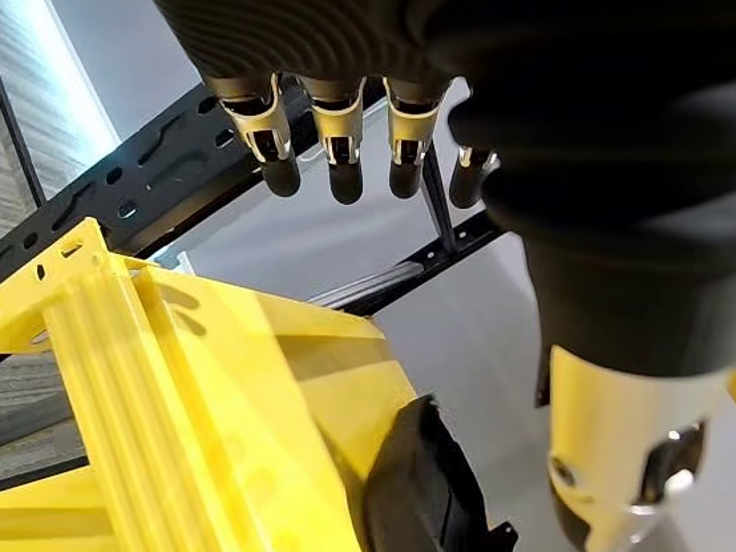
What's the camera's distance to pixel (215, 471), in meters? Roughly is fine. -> Measured from the camera, pixel (215, 471) is 0.18 meters away.
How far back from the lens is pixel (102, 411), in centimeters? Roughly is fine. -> From the lens, pixel (102, 411) is about 18 centimeters away.
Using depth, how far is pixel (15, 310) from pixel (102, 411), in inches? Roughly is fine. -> Pixel (15, 310) and pixel (102, 411) sit about 3 inches from each other.
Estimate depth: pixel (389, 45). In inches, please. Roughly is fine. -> From where the picture was taken, pixel (389, 45) is about 3 inches away.
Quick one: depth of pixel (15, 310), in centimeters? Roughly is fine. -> The range from the camera to pixel (15, 310) is 20 centimeters.
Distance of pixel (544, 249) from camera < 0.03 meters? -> No
